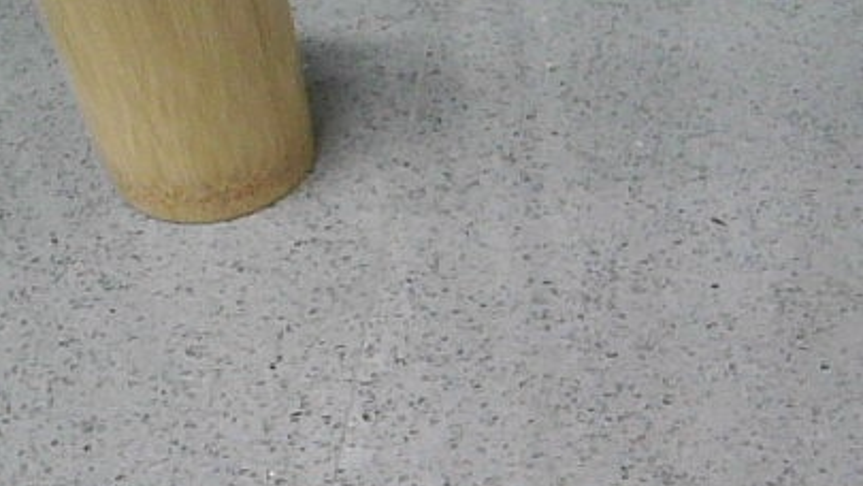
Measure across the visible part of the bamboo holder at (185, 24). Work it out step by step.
Physical size ≈ 7.4 cm
Edges: (59, 49), (289, 5)
Size in the image = √((289 − 59)² + (49 − 5)²) = 234 px
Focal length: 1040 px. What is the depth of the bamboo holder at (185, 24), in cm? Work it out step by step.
Distance = focal length × physical size / size in the image = 1040 × 7.4 / 234 = 32.9 cm
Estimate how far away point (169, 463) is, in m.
0.314
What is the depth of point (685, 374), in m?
0.337
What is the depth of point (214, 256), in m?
0.371
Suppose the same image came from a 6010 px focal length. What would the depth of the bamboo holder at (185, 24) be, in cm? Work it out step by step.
Distance = focal length × physical size / size in the image = 6010 × 7.4 / 234 = 190.1 cm
